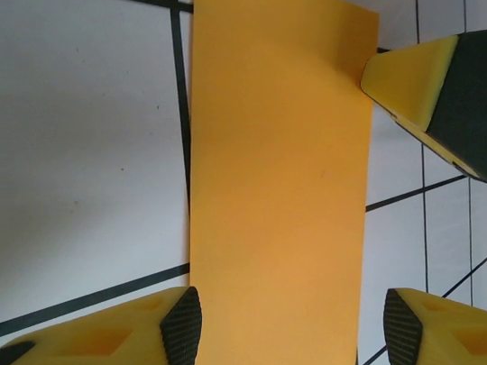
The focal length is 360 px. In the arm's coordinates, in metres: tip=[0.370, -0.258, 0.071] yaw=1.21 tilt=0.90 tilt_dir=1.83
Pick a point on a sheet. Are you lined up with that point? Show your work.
Sheet: pixel (275, 163)
Spot straight below the gripper: (178, 265)
Offset right in the picture: about 0.049 m
Offset up in the picture: about 0.041 m
Picture right, in the arm's axes = (cos(yaw), sin(yaw)) = (cos(1.21), sin(1.21)) = (0.353, 0.936)
Picture up, in the arm's axes = (-sin(yaw), cos(yaw)) = (-0.936, 0.353)
Move = offset right * picture right + offset up * picture up = 0.049 * (0.353, 0.936) + 0.041 * (-0.936, 0.353) = (-0.021, 0.060) m
Target = tip + move = (0.370, -0.258) + (-0.021, 0.060) = (0.349, -0.198) m
Distance to move = sqrt((-0.021)^2 + 0.060^2) = 0.064 m
Lined up (within 0.02 m)? 0.064 >= 0.02, so no
